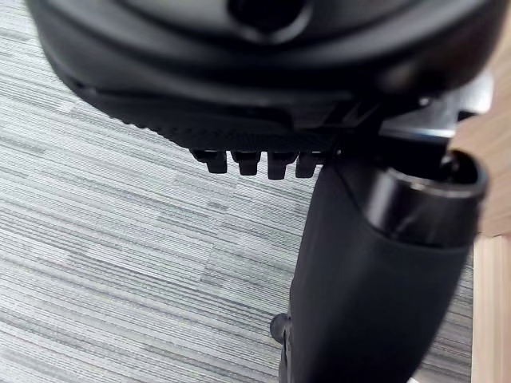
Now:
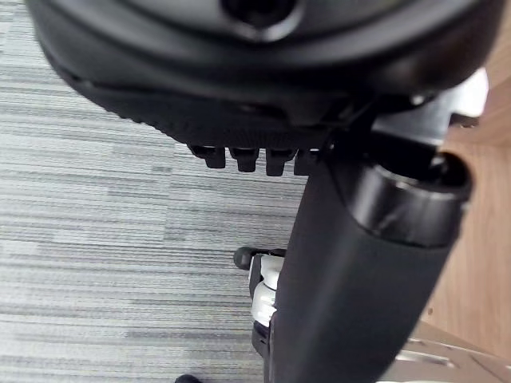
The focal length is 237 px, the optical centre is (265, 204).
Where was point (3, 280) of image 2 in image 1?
[17, 284]
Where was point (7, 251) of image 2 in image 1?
[35, 254]
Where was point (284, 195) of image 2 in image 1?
hidden
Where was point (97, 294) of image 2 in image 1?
[110, 328]
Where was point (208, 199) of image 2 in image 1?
[257, 247]
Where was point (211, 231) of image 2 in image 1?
[252, 284]
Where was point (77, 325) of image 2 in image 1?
[76, 360]
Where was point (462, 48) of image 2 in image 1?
on the gripper
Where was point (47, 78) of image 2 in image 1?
hidden
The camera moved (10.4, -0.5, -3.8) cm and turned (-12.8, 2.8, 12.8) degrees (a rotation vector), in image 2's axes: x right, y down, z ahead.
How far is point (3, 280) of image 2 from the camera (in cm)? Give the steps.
Same point in image 1: (17, 284)
Lens distortion: too large to triangulate
Estimated depth ≈ 53.0 cm
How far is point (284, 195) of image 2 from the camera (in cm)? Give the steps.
Same point in image 1: hidden, so can't triangulate
Estimated depth ≈ 60.9 cm
